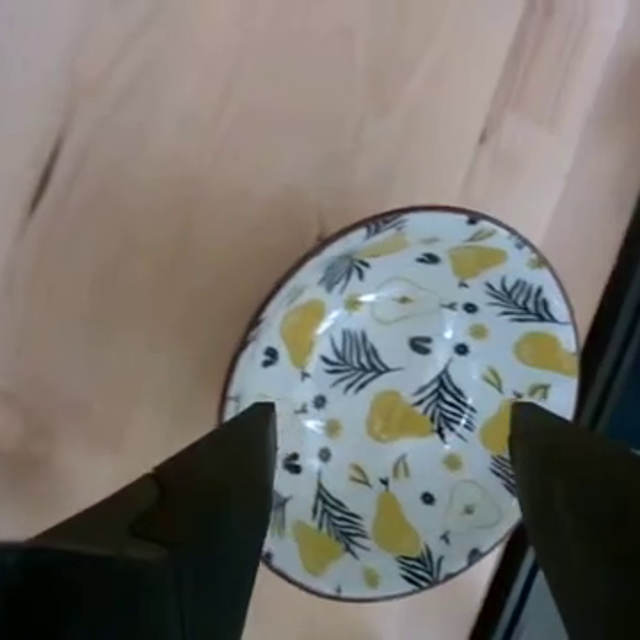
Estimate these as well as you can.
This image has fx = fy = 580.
- Distance the end effector must still advance to draw level with the patterned bowl at [406, 400]? Use m. Digits only.
= 0.091
- State whether the patterned bowl at [406, 400] appears left or right of the gripper.
= right
